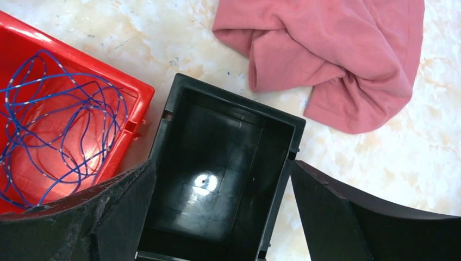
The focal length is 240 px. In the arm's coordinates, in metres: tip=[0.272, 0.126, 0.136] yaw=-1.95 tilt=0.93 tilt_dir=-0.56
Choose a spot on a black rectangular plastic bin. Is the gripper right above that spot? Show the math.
Black rectangular plastic bin: at (226, 143)
Where the gripper would land: (201, 153)
Gap right in the image ≈ 0.028 m
Gap up in the image ≈ 0.011 m
Image right, in the arm's axes = (cos(yaw), sin(yaw)) = (cos(-1.95), sin(-1.95)) = (-0.370, -0.929)
Image up, in the arm's axes = (-sin(yaw), cos(yaw)) = (0.929, -0.370)
Move = gap right × image right + gap up × image up = 0.028 × (-0.370, -0.929) + 0.011 × (0.929, -0.370) = (0.000, -0.030) m
Goal = tip + move = (0.272, 0.126) + (0.000, -0.030) = (0.272, 0.096) m
Distance to move = √(0.000² + (-0.030)²) = 0.030 m
Lined up (within 0.02 m)? 0.030 ≥ 0.02, so no
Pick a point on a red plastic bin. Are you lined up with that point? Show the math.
Red plastic bin: at (23, 40)
Where the gripper would land: (201, 153)
Gap right in the image ≈ -0.136 m
Gap up in the image ≈ 0.086 m
Image right, in the arm's axes = (cos(yaw), sin(yaw)) = (cos(-1.95), sin(-1.95)) = (-0.370, -0.929)
Image up, in the arm's axes = (-sin(yaw), cos(yaw)) = (0.929, -0.370)
Move = gap right × image right + gap up × image up = -0.136 × (-0.370, -0.929) + 0.086 × (0.929, -0.370) = (0.130, 0.095) m
Goal = tip + move = (0.272, 0.126) + (0.130, 0.095) = (0.402, 0.221) m
Distance to move = √(0.130² + 0.095²) = 0.161 m
Lined up (within 0.02 m)? 0.161 ≥ 0.02, so no
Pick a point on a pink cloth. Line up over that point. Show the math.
Pink cloth: at (340, 45)
Where the gripper would land: (201, 153)
Gap right in the image ≈ 0.137 m
Gap up in the image ≈ 0.115 m
Image right, in the arm's axes = (cos(yaw), sin(yaw)) = (cos(-1.95), sin(-1.95)) = (-0.370, -0.929)
Image up, in the arm's axes = (-sin(yaw), cos(yaw)) = (0.929, -0.370)
Move = gap right × image right + gap up × image up = 0.137 × (-0.370, -0.929) + 0.115 × (0.929, -0.370) = (0.056, -0.170) m
Goal = tip + move = (0.272, 0.126) + (0.056, -0.170) = (0.328, -0.044) m
Distance to move = √(0.056² + (-0.170)²) = 0.179 m
Lined up before the move (within 0.02 m)? 0.179 ≥ 0.02, so no
